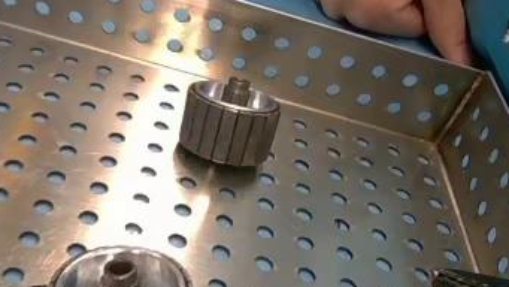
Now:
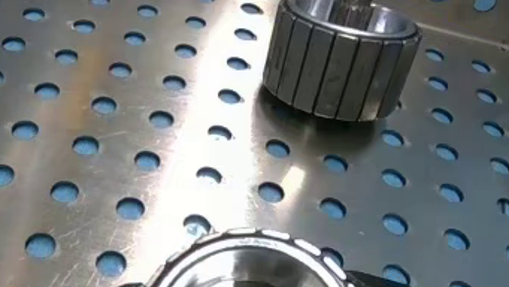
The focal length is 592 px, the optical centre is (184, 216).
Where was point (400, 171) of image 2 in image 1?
[271, 199]
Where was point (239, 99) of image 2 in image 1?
[162, 150]
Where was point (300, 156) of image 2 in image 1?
[204, 188]
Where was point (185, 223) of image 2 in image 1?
[126, 228]
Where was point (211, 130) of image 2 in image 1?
[142, 170]
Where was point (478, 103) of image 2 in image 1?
[327, 157]
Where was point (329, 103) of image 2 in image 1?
[221, 154]
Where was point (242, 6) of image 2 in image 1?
[164, 86]
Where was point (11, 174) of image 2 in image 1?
[5, 194]
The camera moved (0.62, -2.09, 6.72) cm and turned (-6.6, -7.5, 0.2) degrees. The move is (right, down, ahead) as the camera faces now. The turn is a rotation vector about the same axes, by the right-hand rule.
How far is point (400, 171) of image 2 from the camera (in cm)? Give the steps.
In image 1: (271, 199)
Lens distortion: small
Corrected for the turn = (271, 199) rotated by (6.6, 7.5, -0.2) degrees = (353, 128)
Disparity in x = 353 - 400 = -47 px
Pixels from centre = 353 - 184 = 169 px
Depth = (focal length * move right - pixels from centre * move ahead) / disparity = (592 * 0.62 - 169 * 6.72) / (-47) = (367.04 - 1135.68) / (-47) = -768.64 / (-47) = 16.4 cm
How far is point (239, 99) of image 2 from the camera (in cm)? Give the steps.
In image 1: (162, 150)
Lens distortion: small
Corrected for the turn = (162, 150) rotated by (6.6, 7.5, -0.2) degrees = (240, 79)
Disparity in y = 79 - 99 = -20 px
Pixels from centre = 79 - 216 = -137 px
Depth = (focal length * move down - pixels from centre * move ahead) / disparity = (592 * (-2.09) - (-137) * 6.72) / (-20) = (-1237.28 - (-920.64)) / (-20) = -316.64 / (-20) = 15.8 cm
